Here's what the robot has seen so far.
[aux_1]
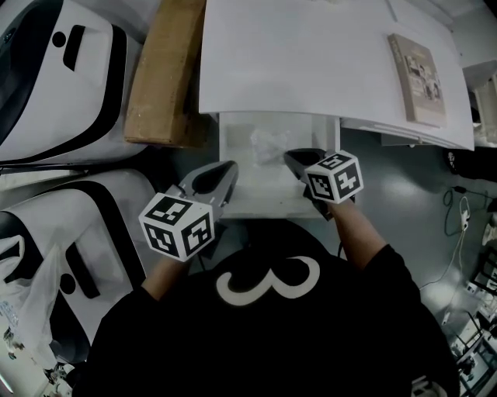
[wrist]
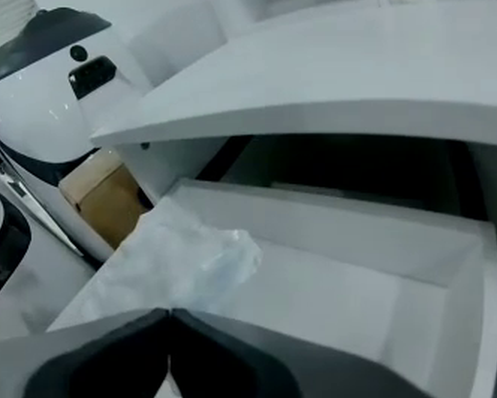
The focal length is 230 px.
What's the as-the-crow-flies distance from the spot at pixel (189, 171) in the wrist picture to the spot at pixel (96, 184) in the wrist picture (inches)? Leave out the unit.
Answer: 6.4
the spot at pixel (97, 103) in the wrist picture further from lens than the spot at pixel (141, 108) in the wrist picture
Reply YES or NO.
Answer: YES.
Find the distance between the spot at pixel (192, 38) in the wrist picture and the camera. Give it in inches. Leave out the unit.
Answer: 27.2
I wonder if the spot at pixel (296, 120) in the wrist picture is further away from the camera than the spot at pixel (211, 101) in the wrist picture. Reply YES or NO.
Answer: NO.
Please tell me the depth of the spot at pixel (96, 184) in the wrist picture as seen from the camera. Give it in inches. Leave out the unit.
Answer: 12.5
